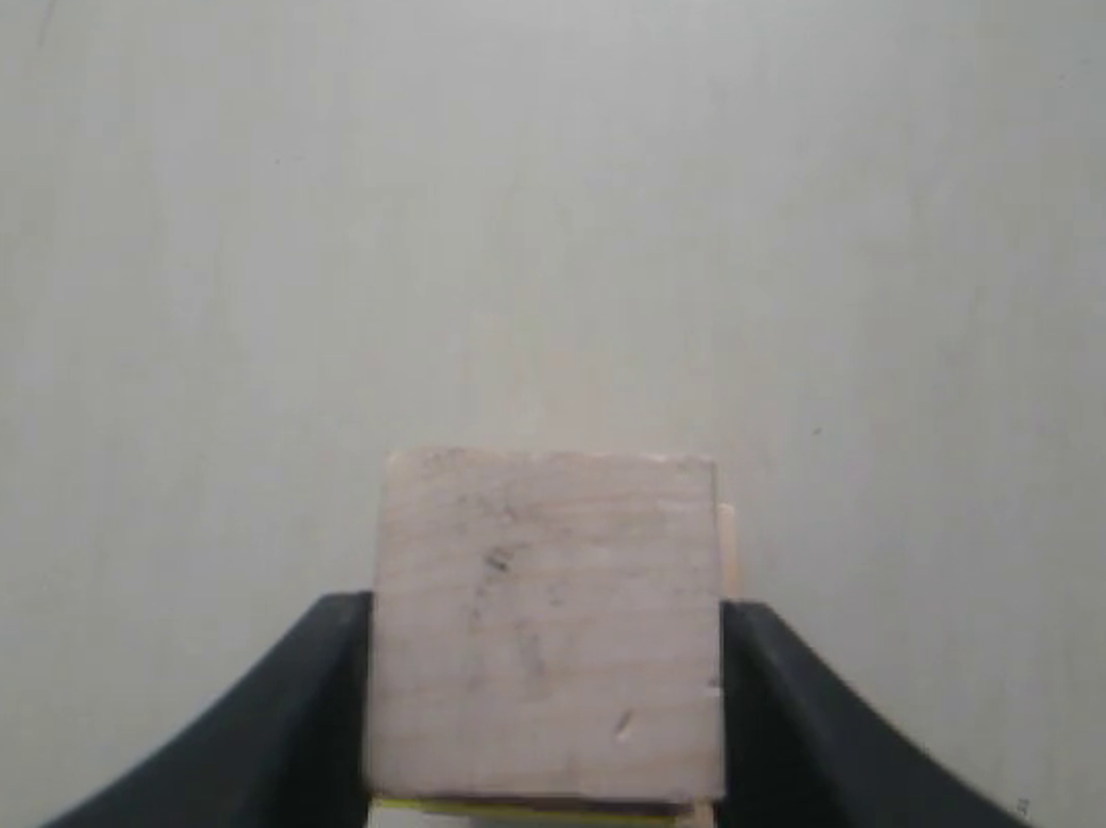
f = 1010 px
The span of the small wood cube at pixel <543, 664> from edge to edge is 3.8 cm.
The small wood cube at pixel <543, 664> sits 11.6 cm from the camera.
